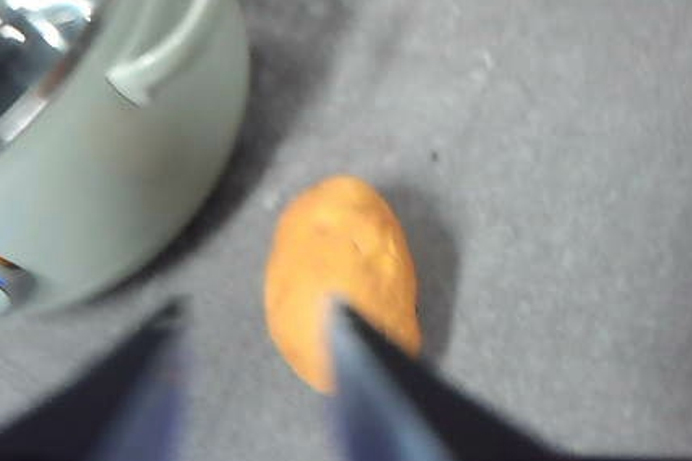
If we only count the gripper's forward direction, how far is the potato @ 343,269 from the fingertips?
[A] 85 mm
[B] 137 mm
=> [B]
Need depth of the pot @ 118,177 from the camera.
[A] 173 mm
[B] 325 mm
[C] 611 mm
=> [B]
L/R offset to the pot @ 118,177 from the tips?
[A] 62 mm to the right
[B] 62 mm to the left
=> [B]
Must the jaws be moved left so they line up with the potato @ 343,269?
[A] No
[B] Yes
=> [A]
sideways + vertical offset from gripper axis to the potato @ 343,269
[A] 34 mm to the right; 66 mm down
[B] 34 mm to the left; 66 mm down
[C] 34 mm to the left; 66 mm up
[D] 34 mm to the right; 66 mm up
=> [A]
